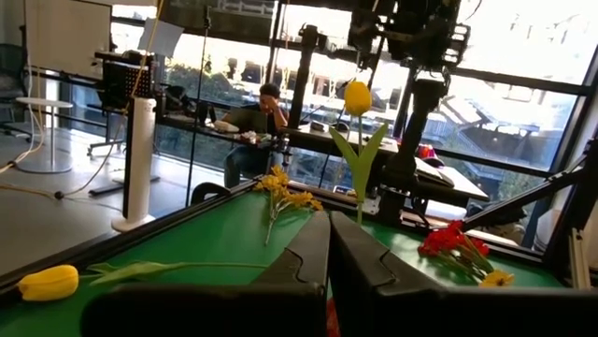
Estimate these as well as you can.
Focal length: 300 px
Q: Find the distance between the surface at (114,213) and the camera.
A: 8.0 ft
Q: what is distance of the surface at (415,119) to the camera
A: 2.4 ft
Q: The surface at (89,126) is how far from the camera?
A: 12.9 ft
Q: Find the depth of the surface at (12,121).
A: 11.5 ft
Q: Estimate the distance from the camera to the surface at (69,56).
A: 11.4 ft
Q: How far is the surface at (44,137) from where the picture was taken?
A: 11.7 ft
Q: What distance is the surface at (271,114) from the camera at?
A: 8.7 ft
Q: For the log: distance between the surface at (415,119) and the surface at (69,56)?
A: 13.9 ft
